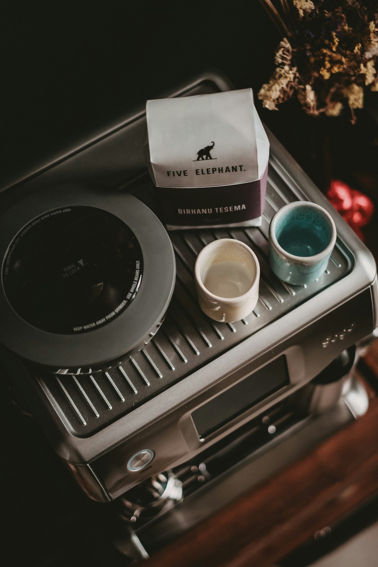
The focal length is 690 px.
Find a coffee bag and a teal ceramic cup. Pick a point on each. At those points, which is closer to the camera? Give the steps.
Coffee bag: at (207, 160), depth ≈ 57.7 cm
Teal ceramic cup: at (301, 242), depth ≈ 64.0 cm
Compare the depths: 57.7 < 64.0
Closer: coffee bag
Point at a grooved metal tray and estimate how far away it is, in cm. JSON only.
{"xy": [188, 322], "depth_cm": 61.8}
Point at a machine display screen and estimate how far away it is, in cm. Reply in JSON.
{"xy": [240, 396], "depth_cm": 65.5}
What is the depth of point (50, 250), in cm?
59.8
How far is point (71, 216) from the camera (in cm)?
61.4
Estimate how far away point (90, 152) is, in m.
0.681
